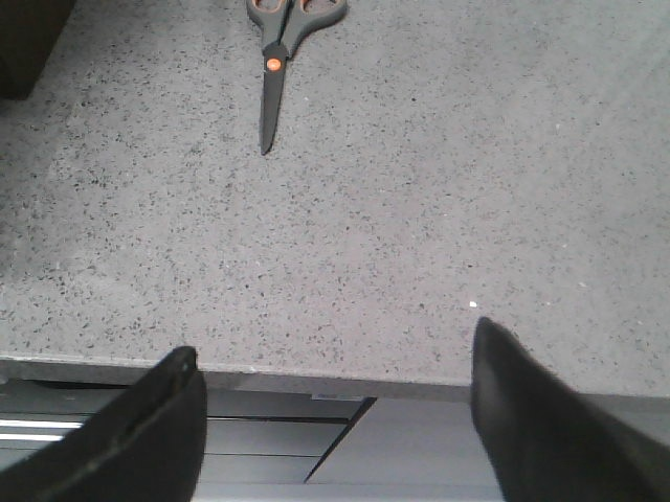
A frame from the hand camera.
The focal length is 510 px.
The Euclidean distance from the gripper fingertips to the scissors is 36 cm.
